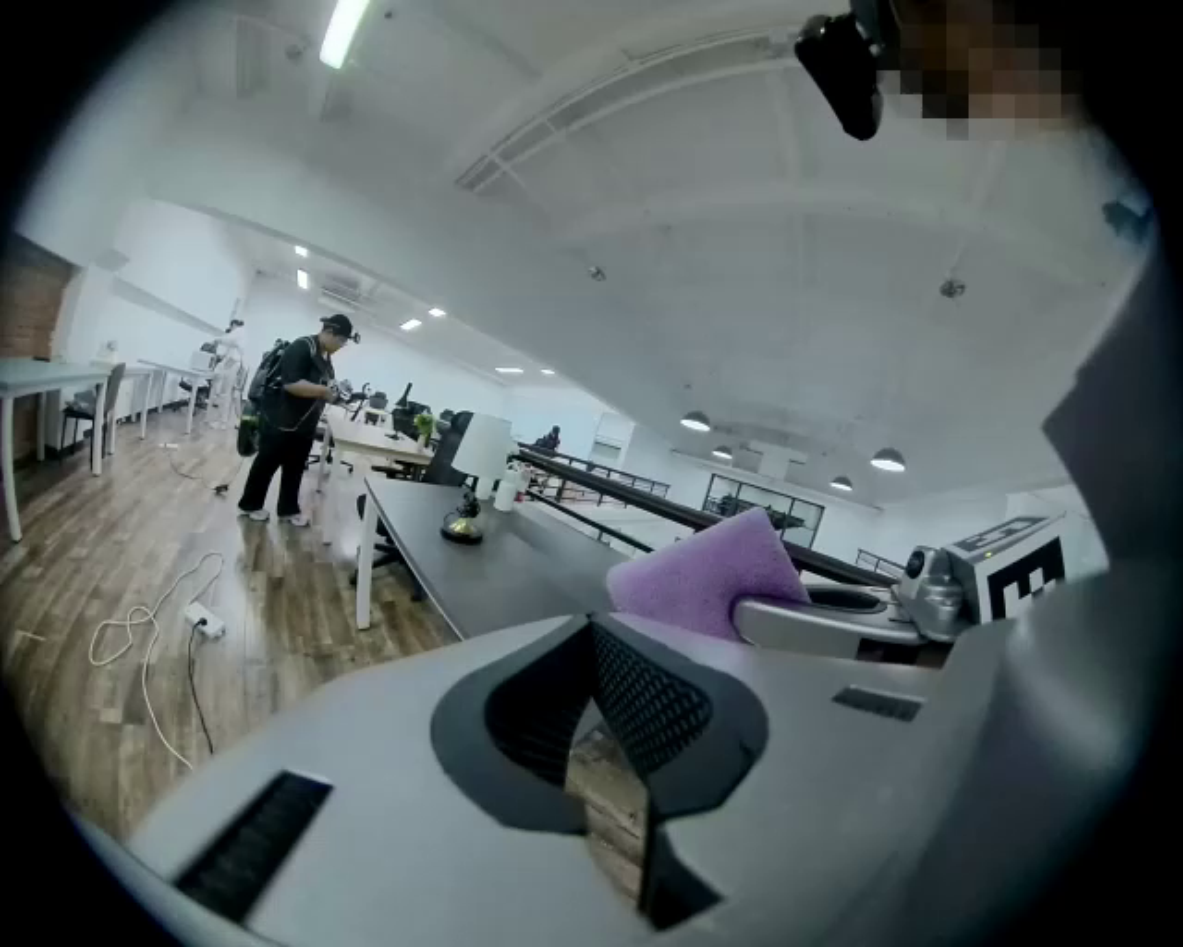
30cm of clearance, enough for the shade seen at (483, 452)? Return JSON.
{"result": true}
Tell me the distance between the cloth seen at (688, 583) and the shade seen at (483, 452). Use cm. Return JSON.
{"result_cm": 67.8}
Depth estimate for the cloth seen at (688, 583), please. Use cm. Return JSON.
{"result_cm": 16.3}
